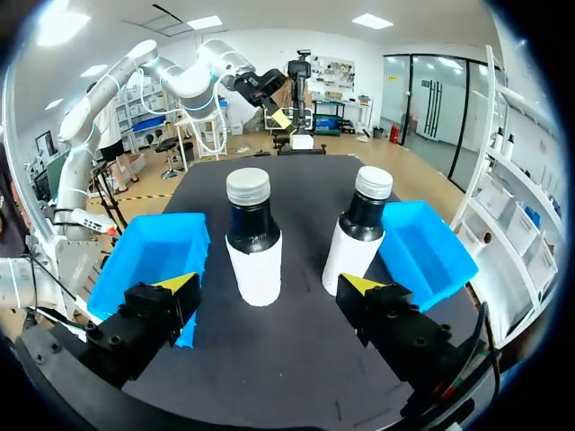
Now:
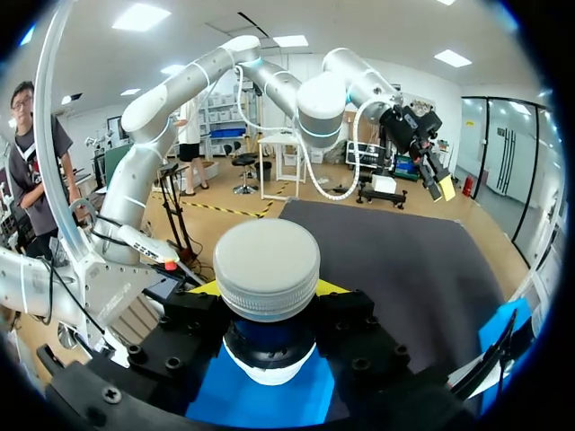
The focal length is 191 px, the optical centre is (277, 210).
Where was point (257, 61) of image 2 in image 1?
[156, 60]
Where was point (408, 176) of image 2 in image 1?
[330, 132]
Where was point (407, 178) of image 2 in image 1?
[329, 134]
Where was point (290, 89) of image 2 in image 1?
[176, 78]
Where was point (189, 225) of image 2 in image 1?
[126, 216]
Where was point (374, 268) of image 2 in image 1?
hidden
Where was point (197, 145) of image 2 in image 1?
[119, 143]
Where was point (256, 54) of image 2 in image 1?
[155, 54]
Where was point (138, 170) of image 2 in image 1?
[78, 166]
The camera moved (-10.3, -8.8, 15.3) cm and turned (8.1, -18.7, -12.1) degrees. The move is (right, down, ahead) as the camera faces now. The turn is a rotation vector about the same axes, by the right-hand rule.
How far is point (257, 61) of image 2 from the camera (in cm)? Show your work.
In image 1: (156, 60)
Lens distortion: too large to triangulate
Depth by eye ≈ 45.9 cm
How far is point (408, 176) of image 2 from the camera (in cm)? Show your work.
In image 1: (330, 132)
Lens distortion: too large to triangulate
Depth by eye ≈ 310.8 cm
